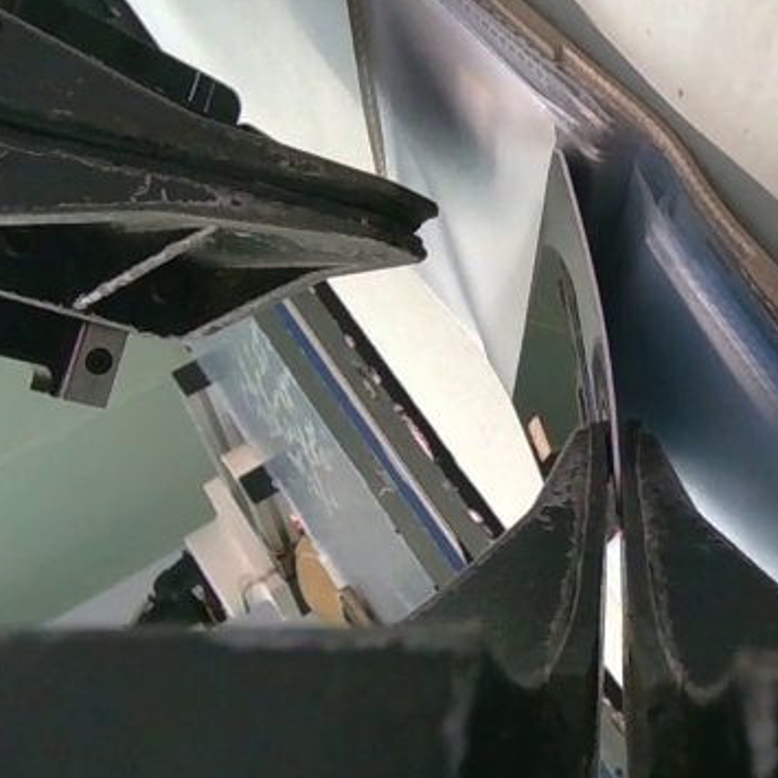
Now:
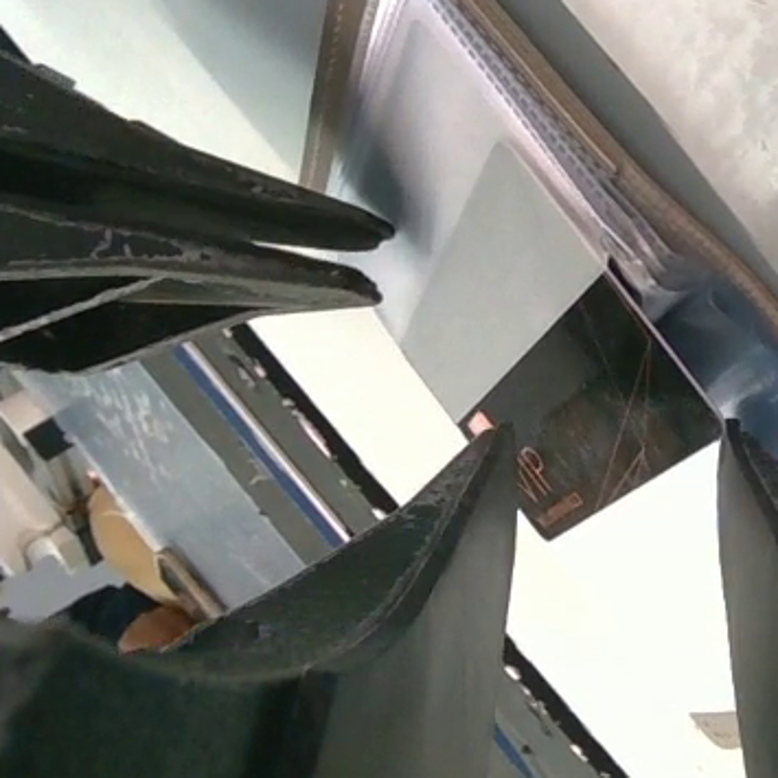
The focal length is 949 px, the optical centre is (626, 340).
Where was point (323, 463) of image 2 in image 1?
[429, 467]
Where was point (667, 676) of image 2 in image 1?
hidden
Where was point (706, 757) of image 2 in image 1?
hidden
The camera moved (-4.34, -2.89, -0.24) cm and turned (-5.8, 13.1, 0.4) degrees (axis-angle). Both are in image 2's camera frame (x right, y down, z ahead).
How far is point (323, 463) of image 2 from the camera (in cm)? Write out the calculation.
In image 1: (429, 467)
Lens distortion: small
Corrected for the turn = (429, 467) rotated by (5.8, -13.1, -0.4) degrees = (190, 378)
Parallax in x = 190 - 323 = -133 px
Pixels from centre = 190 - 626 = -436 px
Depth = (focal length * move right - pixels from centre * move ahead) / parallax = (949 * (-4.34) - (-436) * (-0.24)) / (-133) = (-4118.66 - 104.64) / (-133) = -4223.3 / (-133) = 31.8 cm
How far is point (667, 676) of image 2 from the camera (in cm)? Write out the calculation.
In image 1: hidden, so can't triangulate
Depth: about 22.7 cm
